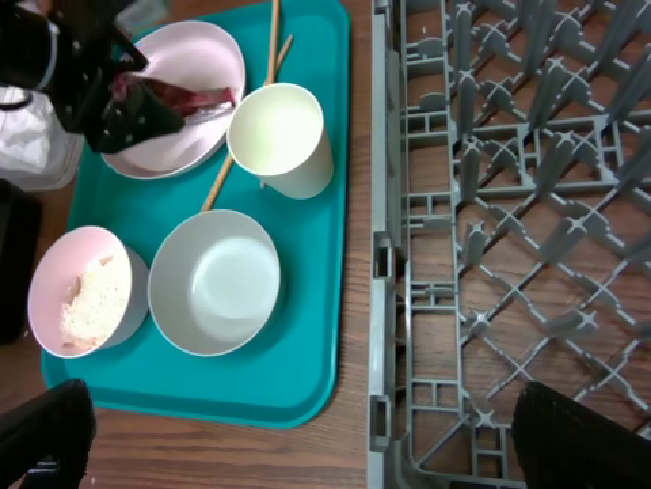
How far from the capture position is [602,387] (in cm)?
30.3

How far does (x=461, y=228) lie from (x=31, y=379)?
1.471ft

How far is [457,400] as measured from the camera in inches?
12.67

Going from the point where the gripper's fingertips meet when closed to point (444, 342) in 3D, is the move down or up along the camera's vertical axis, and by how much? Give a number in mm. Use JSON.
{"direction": "down", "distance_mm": 39}

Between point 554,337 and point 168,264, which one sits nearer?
point 554,337

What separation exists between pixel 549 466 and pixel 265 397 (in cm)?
30.9

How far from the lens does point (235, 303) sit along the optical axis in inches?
15.36

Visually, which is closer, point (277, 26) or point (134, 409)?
point (134, 409)

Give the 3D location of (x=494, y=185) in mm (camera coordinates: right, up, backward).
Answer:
(133, 47, -355)

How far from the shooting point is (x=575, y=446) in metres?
0.076

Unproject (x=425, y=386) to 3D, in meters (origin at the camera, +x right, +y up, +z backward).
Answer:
(0.074, -0.105, -0.331)

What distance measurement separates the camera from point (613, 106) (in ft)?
1.064

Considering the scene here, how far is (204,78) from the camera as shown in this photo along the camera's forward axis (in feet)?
1.535

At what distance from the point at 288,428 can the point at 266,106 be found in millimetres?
259

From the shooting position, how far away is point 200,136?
0.449 metres

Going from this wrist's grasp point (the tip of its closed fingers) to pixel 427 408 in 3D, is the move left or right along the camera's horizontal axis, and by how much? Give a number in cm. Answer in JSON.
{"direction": "right", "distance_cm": 7.9}

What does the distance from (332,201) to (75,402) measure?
319mm

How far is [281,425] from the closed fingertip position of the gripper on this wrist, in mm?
270

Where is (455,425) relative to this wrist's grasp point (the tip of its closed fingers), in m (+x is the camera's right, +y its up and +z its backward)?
(0.096, -0.093, -0.219)

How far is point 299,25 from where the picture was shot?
0.454 metres

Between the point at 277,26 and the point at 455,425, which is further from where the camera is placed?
the point at 277,26

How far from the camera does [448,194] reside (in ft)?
1.156

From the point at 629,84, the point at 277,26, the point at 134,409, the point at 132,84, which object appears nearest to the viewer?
the point at 629,84

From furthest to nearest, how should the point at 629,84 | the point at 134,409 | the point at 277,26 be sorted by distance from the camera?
1. the point at 277,26
2. the point at 134,409
3. the point at 629,84

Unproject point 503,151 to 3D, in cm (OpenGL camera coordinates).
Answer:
(13.3, 7.0, -33.5)

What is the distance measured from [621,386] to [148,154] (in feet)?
1.488

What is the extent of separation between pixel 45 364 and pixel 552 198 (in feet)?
1.586
